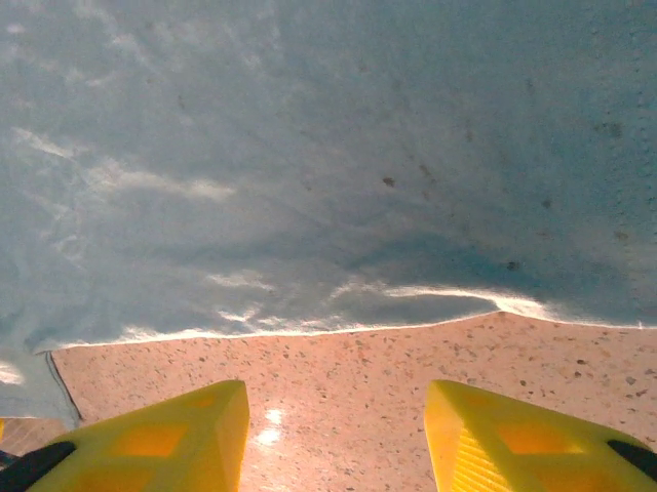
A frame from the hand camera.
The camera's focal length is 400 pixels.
distance camera to the spot at 447,452 (mm)	79
distance camera to the spot at 218,172 (mm)	153
distance camera to the spot at 590,159 (mm)	100
distance camera to the spot at 338,85 (mm)	119
distance camera to the spot at 144,101 (mm)	153
distance camera to the spot at 326,35 (mm)	113
